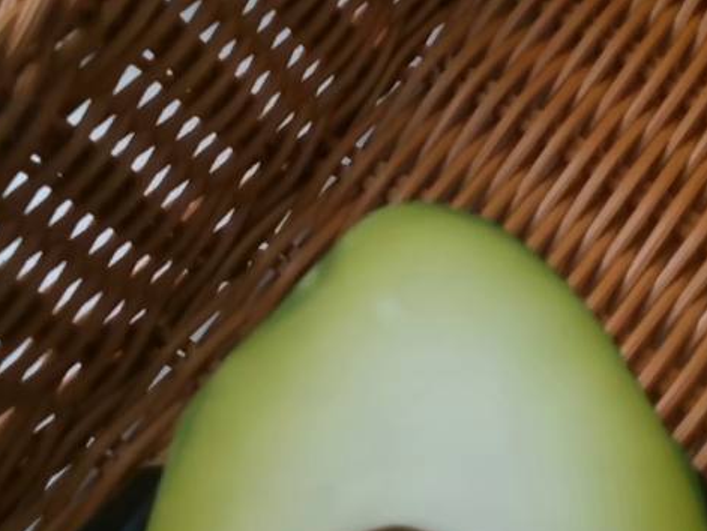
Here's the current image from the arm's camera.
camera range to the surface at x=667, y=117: 19.9 centimetres
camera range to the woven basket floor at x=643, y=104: 20.0 centimetres
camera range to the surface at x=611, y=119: 20.0 centimetres
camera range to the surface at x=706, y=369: 18.6 centimetres
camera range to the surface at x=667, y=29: 20.5 centimetres
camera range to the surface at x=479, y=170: 20.2 centimetres
